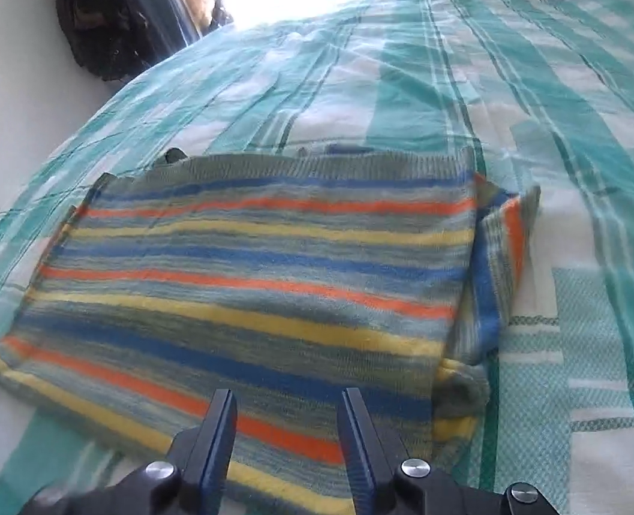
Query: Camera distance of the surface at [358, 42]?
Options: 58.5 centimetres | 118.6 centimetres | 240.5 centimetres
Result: 58.5 centimetres
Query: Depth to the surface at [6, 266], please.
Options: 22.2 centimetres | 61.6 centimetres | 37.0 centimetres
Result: 37.0 centimetres
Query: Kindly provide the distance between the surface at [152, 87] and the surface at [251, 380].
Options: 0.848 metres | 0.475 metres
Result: 0.848 metres
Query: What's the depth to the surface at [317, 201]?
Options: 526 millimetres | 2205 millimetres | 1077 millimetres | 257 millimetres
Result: 257 millimetres
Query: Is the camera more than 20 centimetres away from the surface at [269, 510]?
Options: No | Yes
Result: No
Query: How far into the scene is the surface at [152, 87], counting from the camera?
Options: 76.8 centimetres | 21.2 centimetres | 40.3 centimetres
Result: 76.8 centimetres
